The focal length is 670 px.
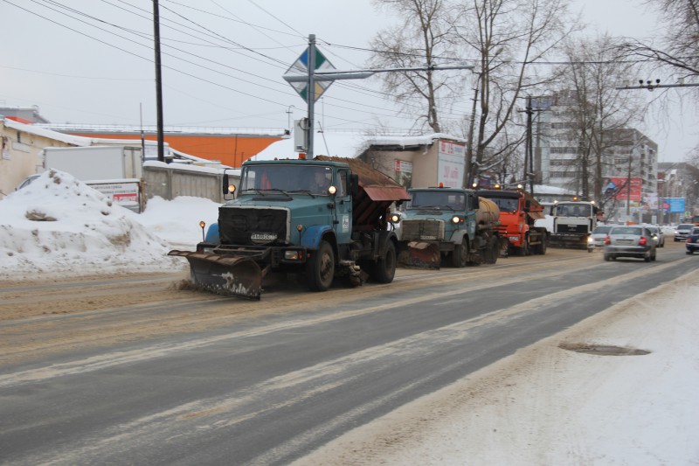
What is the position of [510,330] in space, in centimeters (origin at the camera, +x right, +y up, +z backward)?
(229, -138, -946)

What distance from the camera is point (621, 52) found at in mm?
19500

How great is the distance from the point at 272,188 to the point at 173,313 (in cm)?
404

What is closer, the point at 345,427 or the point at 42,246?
the point at 345,427

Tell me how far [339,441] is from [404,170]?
4262 cm

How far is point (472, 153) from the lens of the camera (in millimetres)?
46000

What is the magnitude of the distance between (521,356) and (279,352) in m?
2.78

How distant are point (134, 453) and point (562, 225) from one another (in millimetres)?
37803

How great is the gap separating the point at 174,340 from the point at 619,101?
178 ft

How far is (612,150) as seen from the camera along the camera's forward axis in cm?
6306

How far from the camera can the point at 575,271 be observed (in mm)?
21016

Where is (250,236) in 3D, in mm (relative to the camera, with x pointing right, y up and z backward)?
(-1806, -64, -12148)

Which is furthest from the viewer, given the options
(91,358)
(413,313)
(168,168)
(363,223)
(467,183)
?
(467,183)

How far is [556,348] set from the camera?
820 centimetres

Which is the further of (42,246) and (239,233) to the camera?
(42,246)

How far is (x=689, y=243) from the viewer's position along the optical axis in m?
37.4

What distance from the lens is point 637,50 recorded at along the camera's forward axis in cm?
1934

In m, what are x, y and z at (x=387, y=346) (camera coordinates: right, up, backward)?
(0.46, -1.37, -8.02)

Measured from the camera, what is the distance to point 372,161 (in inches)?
1860

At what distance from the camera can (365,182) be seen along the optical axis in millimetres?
15273

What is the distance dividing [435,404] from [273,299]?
658cm

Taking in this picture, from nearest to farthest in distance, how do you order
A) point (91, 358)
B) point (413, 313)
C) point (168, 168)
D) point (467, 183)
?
1. point (91, 358)
2. point (413, 313)
3. point (168, 168)
4. point (467, 183)
